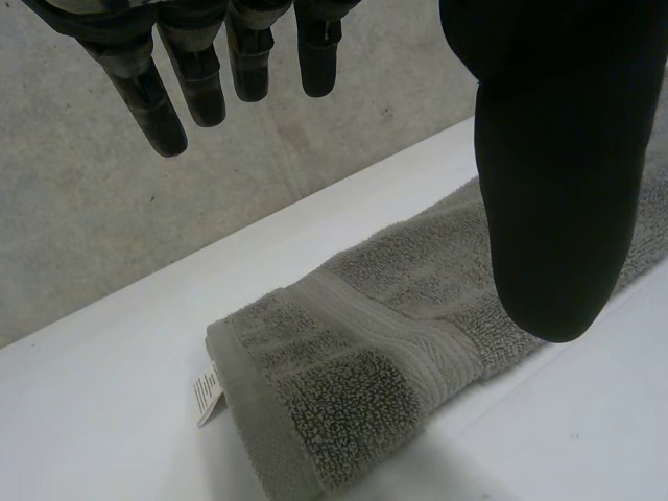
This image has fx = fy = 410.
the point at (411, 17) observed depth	71 cm
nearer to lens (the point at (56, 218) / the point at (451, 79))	The point at (56, 218)
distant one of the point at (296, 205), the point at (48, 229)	The point at (296, 205)
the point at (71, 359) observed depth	44 cm
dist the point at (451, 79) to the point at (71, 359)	75 cm
